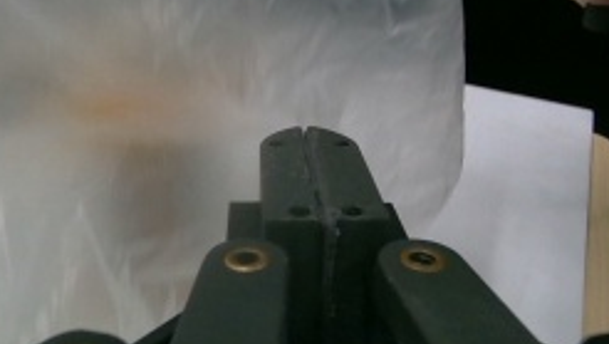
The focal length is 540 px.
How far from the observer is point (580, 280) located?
1.157 feet

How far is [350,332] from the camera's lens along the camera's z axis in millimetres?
84

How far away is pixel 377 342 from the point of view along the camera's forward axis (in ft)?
0.261

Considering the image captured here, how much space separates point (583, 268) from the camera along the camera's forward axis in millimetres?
361

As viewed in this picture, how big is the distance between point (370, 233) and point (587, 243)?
35.5 centimetres

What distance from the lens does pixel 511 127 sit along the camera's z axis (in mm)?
505

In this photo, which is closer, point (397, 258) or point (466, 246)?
point (397, 258)

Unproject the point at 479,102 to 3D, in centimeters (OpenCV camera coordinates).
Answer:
(16.9, -6.9, 54.0)

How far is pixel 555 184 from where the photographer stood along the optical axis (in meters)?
0.435

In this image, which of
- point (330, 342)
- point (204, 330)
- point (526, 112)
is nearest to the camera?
point (204, 330)

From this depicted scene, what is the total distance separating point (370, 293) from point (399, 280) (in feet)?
0.040

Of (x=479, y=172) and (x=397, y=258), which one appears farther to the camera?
(x=479, y=172)

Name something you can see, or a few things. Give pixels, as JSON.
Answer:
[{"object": "bag", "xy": [102, 65]}]

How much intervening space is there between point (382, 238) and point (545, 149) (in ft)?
1.442

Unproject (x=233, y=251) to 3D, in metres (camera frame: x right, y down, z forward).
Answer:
(-0.010, 0.011, 0.074)

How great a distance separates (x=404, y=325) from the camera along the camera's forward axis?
66 mm

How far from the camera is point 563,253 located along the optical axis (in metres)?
0.371

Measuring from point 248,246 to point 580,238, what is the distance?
367mm
